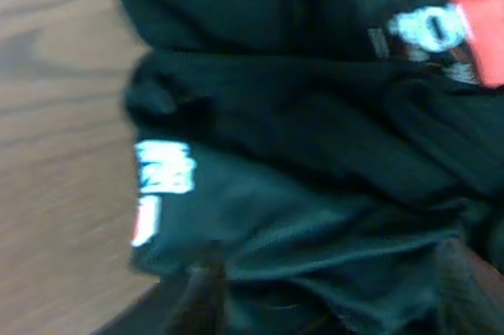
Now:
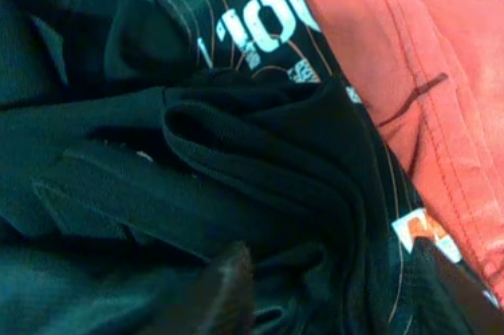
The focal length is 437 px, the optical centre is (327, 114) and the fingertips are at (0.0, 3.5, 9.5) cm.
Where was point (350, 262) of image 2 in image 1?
[498, 214]
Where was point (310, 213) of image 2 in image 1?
[472, 176]
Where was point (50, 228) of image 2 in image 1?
[275, 152]
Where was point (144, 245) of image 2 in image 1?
[340, 178]
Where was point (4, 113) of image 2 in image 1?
[266, 56]
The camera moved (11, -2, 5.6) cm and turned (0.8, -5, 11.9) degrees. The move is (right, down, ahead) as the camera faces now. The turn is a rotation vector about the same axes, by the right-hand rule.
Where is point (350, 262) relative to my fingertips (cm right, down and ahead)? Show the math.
Same point in image 1: (498, 214)
Lens distortion: small
Corrected for the turn = (498, 214) rotated by (-0.8, 5, -11.9) degrees = (563, 181)
Shift in x = 563 - 350 = 213 px
Pixels from centre = 563 - 327 = 236 px
Depth = (focal length * move right - pixels from centre * move ahead) / shift = (437 * 11 - 236 * 5.6) / 213 = (4807 - 1321.6) / 213 = 3485.4 / 213 = 16.4 cm
Right of the camera = (x - centre x) * depth / focal length = (350 - 327) * 16.4 / 437 = 0.9 cm
Down from the camera = (y - centre y) * depth / focal length = (262 - 114) * 16.4 / 437 = 5.6 cm
From the fingertips = (right, down, depth) - fingertips = (0.9, 5.6, 16.4) - (0.0, 3.5, 9.5) = (0.9, 2.1, 6.9) cm
Between the fingers? no
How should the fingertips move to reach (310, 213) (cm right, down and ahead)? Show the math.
Same point in image 1: (472, 176)
Lens distortion: small
Corrected for the turn = (472, 176) rotated by (-0.8, 5, -11.9) degrees = (527, 148)
Shift in x = 527 - 310 = 217 px
Pixels from centre = 527 - 327 = 200 px
Depth = (focal length * move right - pixels from centre * move ahead) / shift = (437 * 11 - 200 * 5.6) / 217 = (4807 - 1120) / 217 = 3687 / 217 = 17.0 cm
Right of the camera = (x - centre x) * depth / focal length = (310 - 327) * 17.0 / 437 = -0.7 cm
Down from the camera = (y - centre y) * depth / focal length = (213 - 114) * 17.0 / 437 = 3.9 cm
From the fingertips = (right, down, depth) - fingertips = (-0.7, 3.9, 17.0) - (0.0, 3.5, 9.5) = (-0.7, 0.4, 7.5) cm
Between the fingers? no
